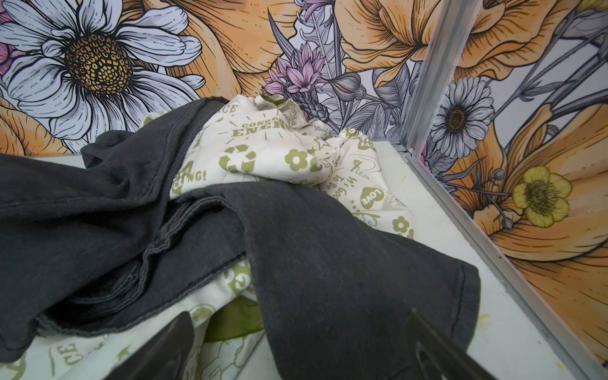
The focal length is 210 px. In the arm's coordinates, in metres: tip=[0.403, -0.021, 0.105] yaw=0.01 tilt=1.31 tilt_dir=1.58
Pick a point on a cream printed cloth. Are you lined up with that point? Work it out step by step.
Cream printed cloth: at (263, 155)
Spot straight below the gripper: (296, 344)
Gap right in the picture ~ -0.025 m
Gap up in the picture ~ 0.111 m
Picture right, in the arm's axes = (cos(yaw), sin(yaw)) = (cos(0.01), sin(0.01)) = (1.000, 0.010)
Picture up, in the arm's axes = (-sin(yaw), cos(yaw)) = (-0.010, 1.000)
Move = gap right * picture right + gap up * picture up = -0.025 * (1.000, 0.010) + 0.111 * (-0.010, 1.000) = (-0.026, 0.111) m
Goal = tip + move = (0.403, -0.021) + (-0.026, 0.111) = (0.377, 0.090) m
Distance to move = sqrt((-0.026)**2 + 0.111**2) = 0.114 m
Lined up (within 0.02 m)? 0.114 >= 0.02, so no
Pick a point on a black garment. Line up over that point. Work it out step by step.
Black garment: at (98, 214)
Spot straight below the gripper: (296, 344)
Gap right in the picture ~ -0.135 m
Gap up in the picture ~ 0.069 m
Picture right, in the arm's axes = (cos(yaw), sin(yaw)) = (cos(0.01), sin(0.01)) = (1.000, 0.010)
Picture up, in the arm's axes = (-sin(yaw), cos(yaw)) = (-0.010, 1.000)
Move = gap right * picture right + gap up * picture up = -0.135 * (1.000, 0.010) + 0.069 * (-0.010, 1.000) = (-0.136, 0.068) m
Goal = tip + move = (0.403, -0.021) + (-0.136, 0.068) = (0.267, 0.047) m
Distance to move = sqrt((-0.136)**2 + 0.068**2) = 0.152 m
Lined up already (within 0.02 m)? 0.152 >= 0.02, so no
